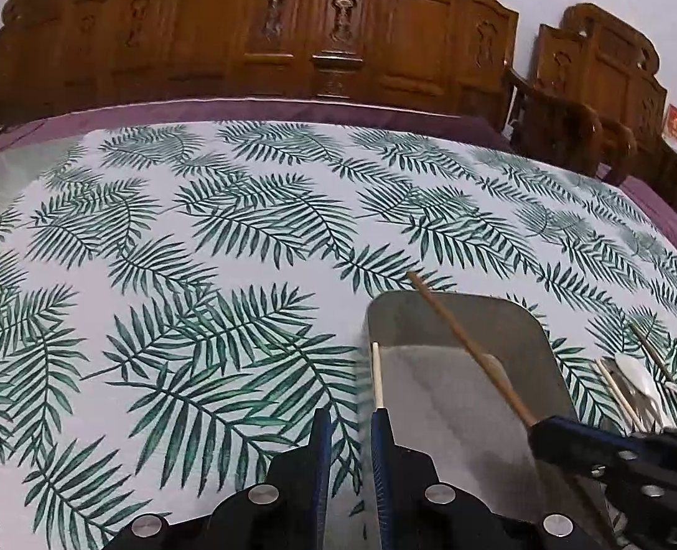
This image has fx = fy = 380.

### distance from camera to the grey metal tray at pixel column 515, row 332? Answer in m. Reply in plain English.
That's 0.248 metres.

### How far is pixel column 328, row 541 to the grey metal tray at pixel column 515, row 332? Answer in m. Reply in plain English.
Approximately 0.185 metres.

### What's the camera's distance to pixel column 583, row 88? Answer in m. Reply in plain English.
Depth: 1.127 metres.

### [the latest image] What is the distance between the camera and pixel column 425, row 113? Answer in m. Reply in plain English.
1.172 metres, roughly.

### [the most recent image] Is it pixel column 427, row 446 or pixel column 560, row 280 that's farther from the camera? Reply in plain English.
I think pixel column 560, row 280.

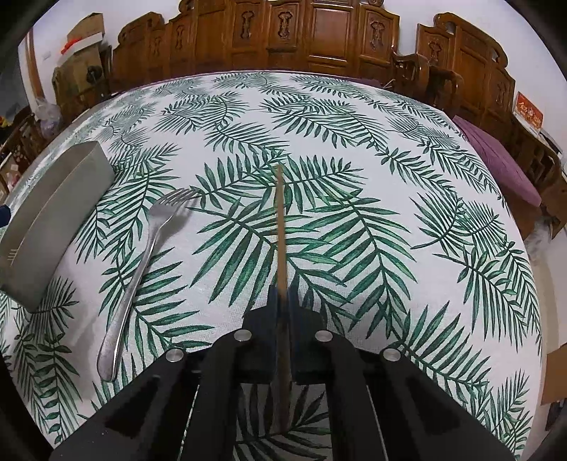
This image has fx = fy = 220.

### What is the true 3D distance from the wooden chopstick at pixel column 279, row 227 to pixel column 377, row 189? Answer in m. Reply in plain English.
Roughly 0.104 metres in a straight line.

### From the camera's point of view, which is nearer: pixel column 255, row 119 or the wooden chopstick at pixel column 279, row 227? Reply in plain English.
The wooden chopstick at pixel column 279, row 227 is in front.

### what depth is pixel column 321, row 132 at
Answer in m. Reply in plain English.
0.248 metres.

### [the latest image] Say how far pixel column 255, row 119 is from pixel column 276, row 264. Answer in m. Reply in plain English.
0.222 metres

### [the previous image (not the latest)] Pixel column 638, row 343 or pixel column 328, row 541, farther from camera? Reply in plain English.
Pixel column 638, row 343.

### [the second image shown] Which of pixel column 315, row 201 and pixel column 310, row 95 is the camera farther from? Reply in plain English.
Pixel column 310, row 95 is farther.

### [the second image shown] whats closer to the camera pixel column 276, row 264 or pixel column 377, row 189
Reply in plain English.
It looks like pixel column 276, row 264 is nearer.

